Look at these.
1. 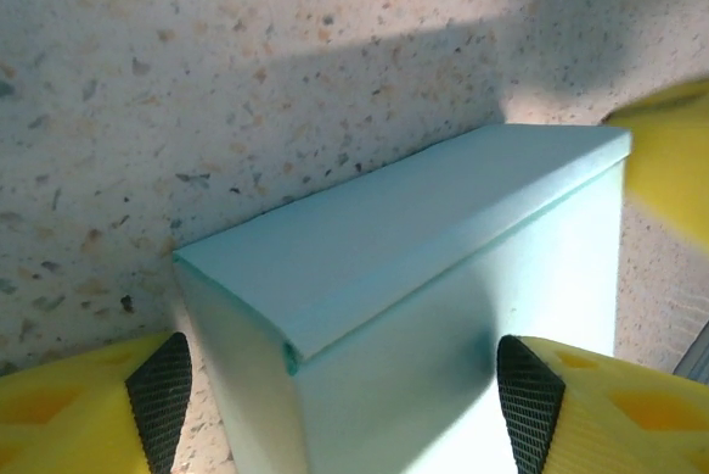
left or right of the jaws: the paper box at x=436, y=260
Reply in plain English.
From what I can see, right.
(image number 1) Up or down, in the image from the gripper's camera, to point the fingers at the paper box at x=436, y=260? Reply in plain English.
Camera frame says up.
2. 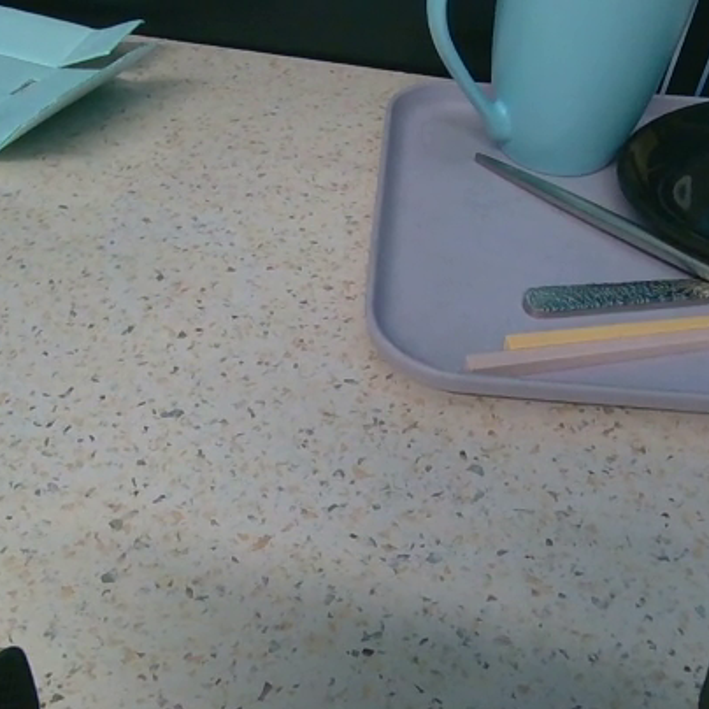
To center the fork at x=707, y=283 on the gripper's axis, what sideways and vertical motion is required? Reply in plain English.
The move is 0.137 m to the right and 0.004 m up.
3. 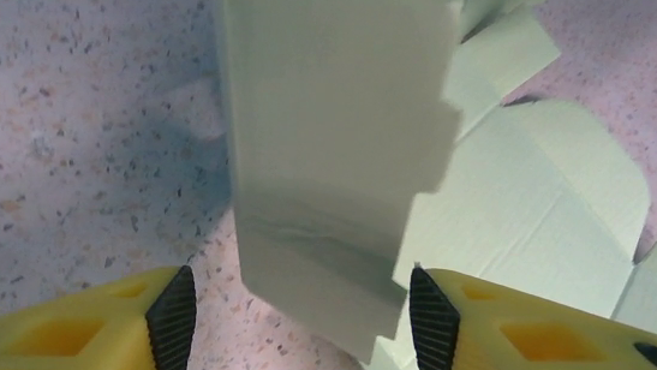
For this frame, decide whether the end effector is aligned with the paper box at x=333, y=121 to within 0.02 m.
no
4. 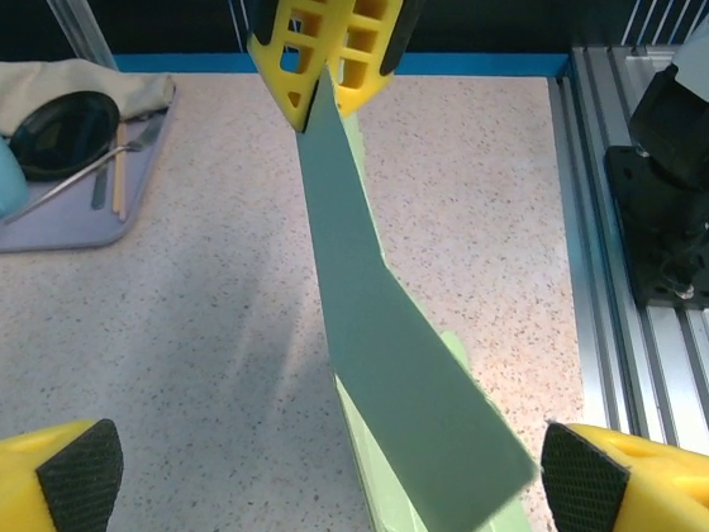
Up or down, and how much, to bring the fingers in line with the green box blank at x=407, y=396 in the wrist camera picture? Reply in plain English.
I'd say 0.012 m up.
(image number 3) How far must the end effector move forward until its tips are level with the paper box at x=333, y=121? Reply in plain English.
0.005 m along the approach axis.
